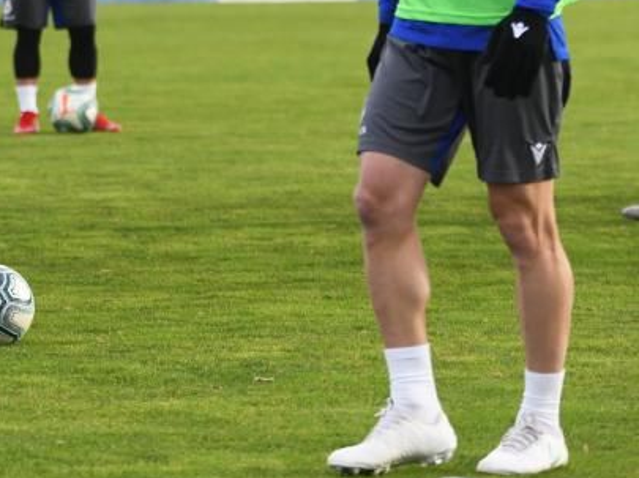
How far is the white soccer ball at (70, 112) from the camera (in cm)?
3170.3
